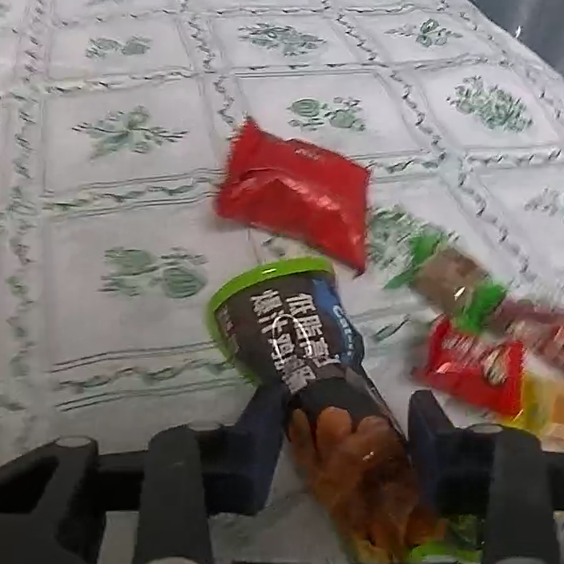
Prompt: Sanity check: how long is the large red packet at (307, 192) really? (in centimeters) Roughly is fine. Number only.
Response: 6

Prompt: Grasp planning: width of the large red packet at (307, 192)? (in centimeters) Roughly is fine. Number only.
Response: 4

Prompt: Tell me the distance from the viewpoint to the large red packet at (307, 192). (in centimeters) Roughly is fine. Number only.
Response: 22

